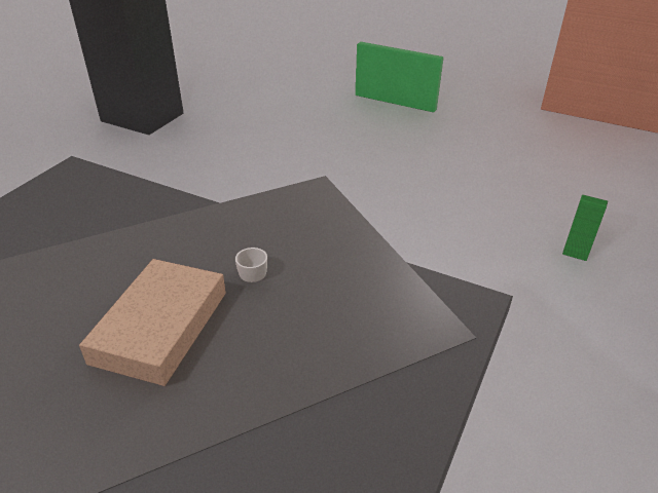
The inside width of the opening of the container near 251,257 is 4 centimetres.
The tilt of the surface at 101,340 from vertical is 90°.
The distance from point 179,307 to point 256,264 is 14 centimetres.
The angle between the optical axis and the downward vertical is 51°.
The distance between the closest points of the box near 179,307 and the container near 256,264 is 3 centimetres.
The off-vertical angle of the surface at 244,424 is 90°.
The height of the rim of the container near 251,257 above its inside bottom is 2 centimetres.
